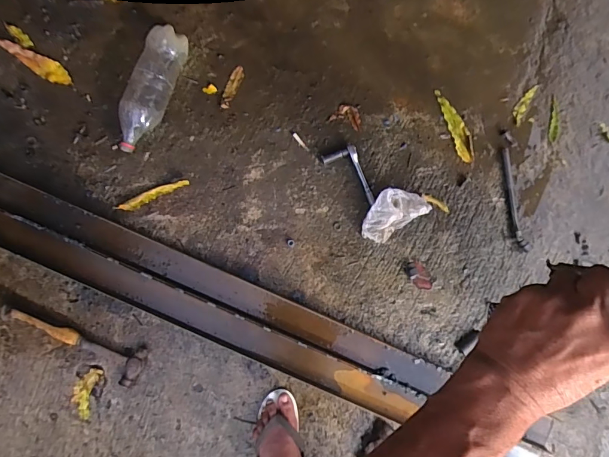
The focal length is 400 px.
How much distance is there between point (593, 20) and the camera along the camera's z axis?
1.00 metres

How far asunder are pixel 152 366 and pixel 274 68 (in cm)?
74.2

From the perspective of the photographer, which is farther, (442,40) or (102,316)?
(442,40)

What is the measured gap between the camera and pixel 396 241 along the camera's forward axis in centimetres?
93.6

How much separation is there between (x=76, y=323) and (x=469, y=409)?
34.12 inches

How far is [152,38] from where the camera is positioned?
0.85m

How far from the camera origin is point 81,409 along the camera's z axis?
2.893ft

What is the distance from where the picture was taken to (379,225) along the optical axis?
899mm

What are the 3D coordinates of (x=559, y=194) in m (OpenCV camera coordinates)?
(0.627, -0.083, 0.975)

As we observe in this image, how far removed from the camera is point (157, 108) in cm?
85.8

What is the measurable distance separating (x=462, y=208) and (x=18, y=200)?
1.00 meters

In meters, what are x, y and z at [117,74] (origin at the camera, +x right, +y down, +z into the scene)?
(-0.426, -0.351, 0.902)

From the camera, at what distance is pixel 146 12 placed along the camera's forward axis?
2.971 feet

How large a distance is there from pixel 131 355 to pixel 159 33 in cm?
70.3

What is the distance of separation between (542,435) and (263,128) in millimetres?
951

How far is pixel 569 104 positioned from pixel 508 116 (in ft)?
0.54

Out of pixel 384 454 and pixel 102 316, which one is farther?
pixel 102 316

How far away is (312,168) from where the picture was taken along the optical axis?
3.064 ft

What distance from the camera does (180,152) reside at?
2.983 feet

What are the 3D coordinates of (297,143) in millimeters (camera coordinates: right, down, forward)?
(-16, -199, 932)
